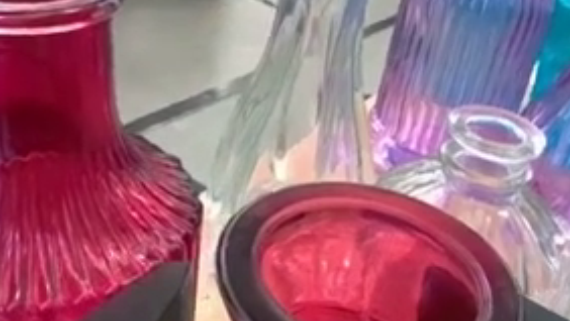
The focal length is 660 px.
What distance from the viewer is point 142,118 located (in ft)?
7.531

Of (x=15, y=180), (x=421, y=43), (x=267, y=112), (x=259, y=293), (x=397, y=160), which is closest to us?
(x=259, y=293)

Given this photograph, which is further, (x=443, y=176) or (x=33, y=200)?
(x=443, y=176)

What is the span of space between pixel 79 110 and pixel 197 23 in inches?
120.78

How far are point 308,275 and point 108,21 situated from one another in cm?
4.8

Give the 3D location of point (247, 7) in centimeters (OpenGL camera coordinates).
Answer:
(-19.4, 77.6, -334.0)

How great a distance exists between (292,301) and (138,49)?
9.121 ft

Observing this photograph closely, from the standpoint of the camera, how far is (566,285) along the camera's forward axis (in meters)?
0.180

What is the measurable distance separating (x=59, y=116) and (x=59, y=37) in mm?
12

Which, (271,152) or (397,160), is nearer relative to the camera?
(271,152)

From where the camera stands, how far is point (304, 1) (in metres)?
0.195

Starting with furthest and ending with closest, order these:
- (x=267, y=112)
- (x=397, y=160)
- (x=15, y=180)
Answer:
(x=397, y=160)
(x=267, y=112)
(x=15, y=180)

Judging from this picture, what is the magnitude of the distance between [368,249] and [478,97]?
18.7cm

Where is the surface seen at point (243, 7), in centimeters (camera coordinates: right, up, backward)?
(-21.4, 77.4, -333.1)

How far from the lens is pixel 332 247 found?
94 mm

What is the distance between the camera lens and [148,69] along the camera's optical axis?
8.561 ft

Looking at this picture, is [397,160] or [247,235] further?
[397,160]

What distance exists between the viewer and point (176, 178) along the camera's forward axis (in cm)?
12.5

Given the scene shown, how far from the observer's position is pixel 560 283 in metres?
0.180

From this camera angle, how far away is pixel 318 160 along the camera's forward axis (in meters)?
0.212

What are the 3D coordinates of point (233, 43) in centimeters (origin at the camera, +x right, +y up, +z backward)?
(-23.3, 52.0, -293.3)

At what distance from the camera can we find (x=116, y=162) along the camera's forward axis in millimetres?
109

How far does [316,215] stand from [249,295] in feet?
0.068
